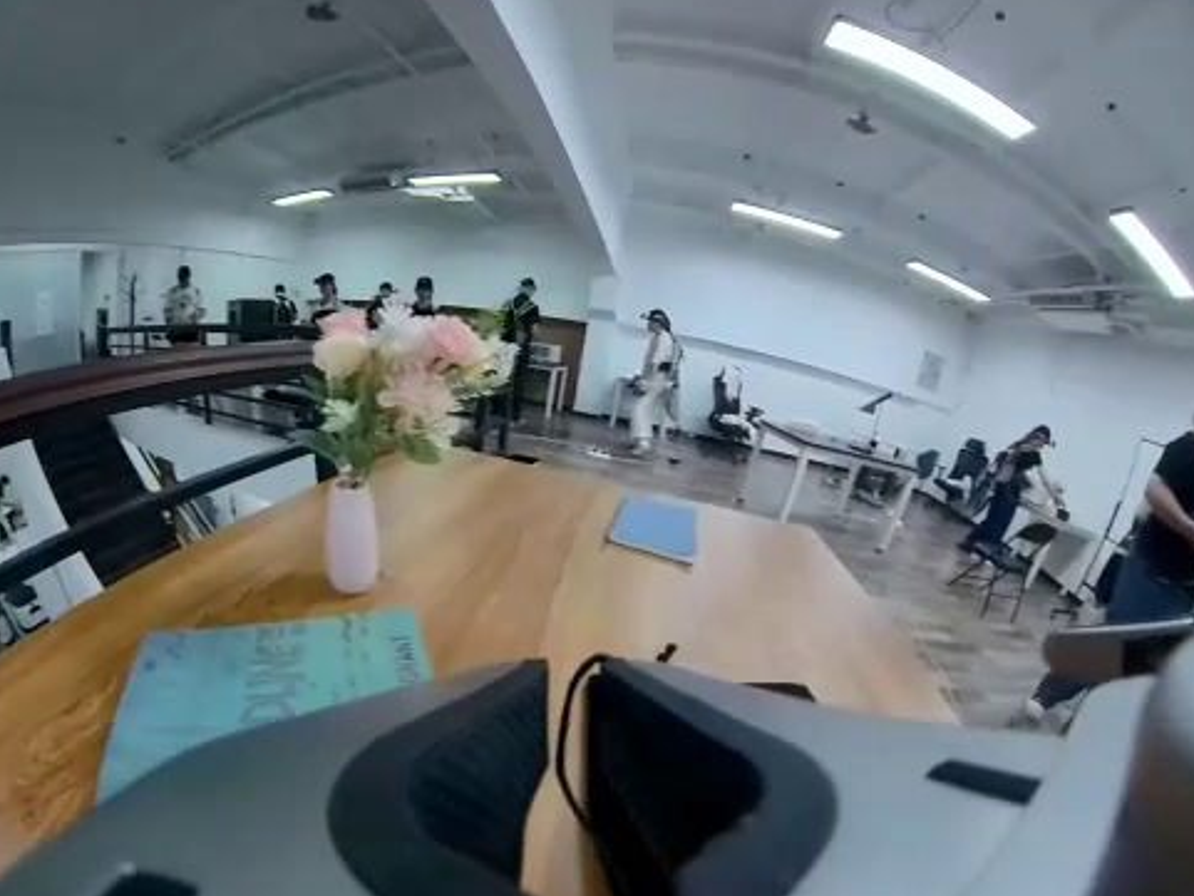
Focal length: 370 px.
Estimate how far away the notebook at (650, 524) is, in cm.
66.1
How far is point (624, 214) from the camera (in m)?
3.871
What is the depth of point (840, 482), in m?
4.160
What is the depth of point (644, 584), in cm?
49.3
